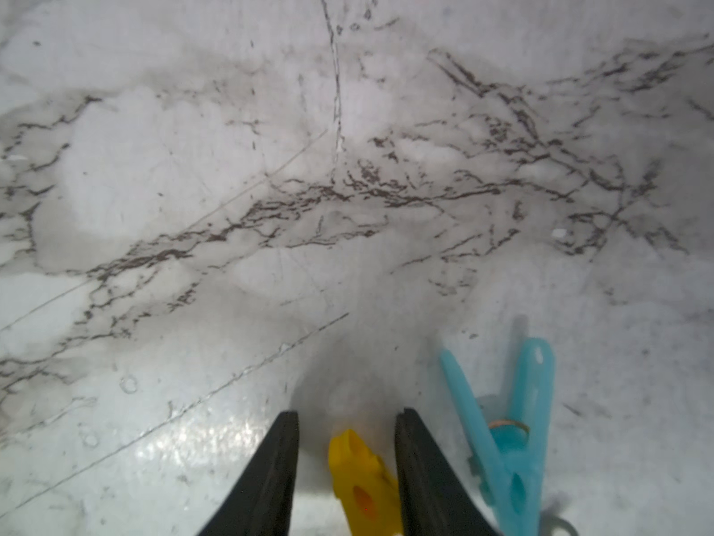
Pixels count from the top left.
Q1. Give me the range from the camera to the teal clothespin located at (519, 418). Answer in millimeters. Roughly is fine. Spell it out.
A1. Ninety-seven millimetres

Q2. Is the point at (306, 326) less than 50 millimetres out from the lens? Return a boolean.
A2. False

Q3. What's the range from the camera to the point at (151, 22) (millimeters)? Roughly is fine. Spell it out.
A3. Eighty-eight millimetres

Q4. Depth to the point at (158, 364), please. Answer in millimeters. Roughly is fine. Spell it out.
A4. Ninety-six millimetres

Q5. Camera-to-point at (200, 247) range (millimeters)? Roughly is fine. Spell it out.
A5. Ninety-three millimetres

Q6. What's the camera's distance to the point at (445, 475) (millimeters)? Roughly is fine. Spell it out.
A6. Seventy millimetres

